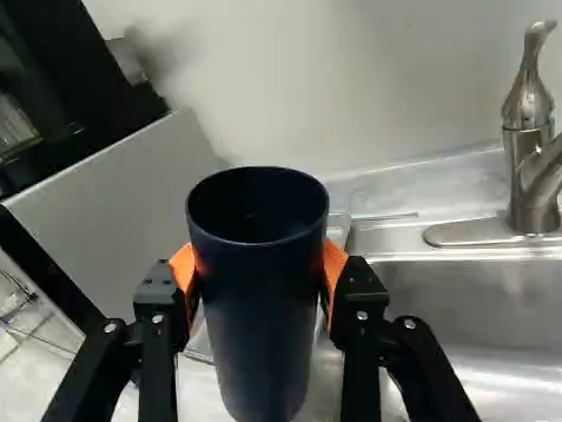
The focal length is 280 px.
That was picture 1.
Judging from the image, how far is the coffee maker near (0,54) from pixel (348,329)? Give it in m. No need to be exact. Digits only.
0.53
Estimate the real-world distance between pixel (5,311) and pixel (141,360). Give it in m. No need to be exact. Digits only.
0.95
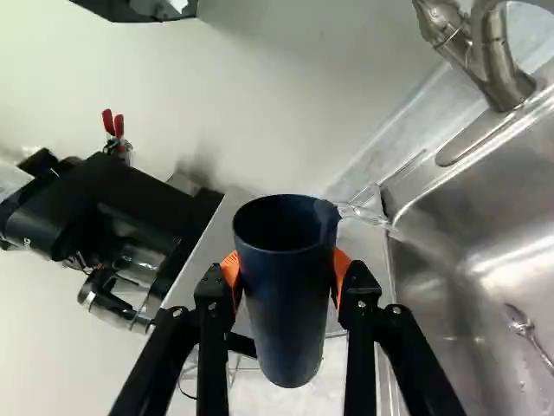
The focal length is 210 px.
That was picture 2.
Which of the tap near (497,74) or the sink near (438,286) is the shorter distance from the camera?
tap
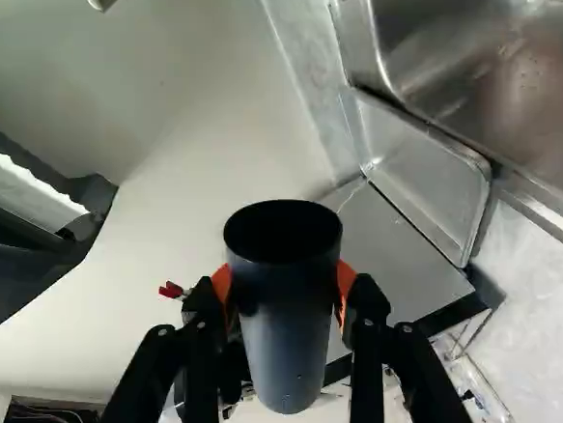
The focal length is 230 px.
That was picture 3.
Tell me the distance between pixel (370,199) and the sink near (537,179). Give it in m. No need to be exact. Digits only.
0.33
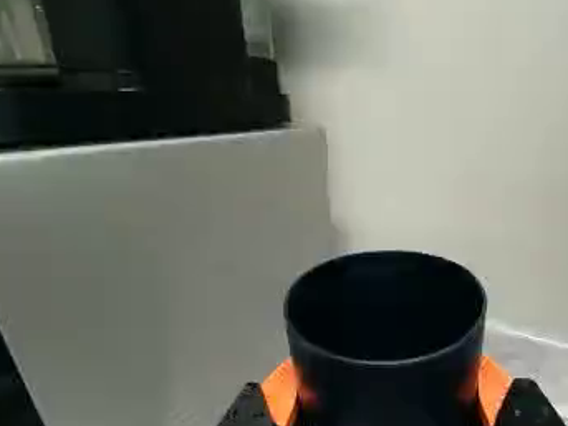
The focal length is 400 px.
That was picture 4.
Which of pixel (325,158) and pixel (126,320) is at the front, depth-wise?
pixel (126,320)
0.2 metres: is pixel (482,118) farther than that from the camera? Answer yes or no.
yes
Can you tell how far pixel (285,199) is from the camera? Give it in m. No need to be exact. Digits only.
0.46
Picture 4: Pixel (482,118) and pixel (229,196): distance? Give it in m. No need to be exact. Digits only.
0.29
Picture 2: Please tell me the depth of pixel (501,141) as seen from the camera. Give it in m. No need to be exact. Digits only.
0.30
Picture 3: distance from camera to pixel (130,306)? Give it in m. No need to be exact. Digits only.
0.77
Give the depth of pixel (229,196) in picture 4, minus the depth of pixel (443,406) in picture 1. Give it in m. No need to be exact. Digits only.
0.30
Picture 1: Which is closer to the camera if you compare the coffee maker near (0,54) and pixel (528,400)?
coffee maker near (0,54)
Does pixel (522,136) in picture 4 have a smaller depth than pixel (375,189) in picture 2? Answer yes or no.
yes
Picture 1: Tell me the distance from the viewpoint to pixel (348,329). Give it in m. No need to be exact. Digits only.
0.13
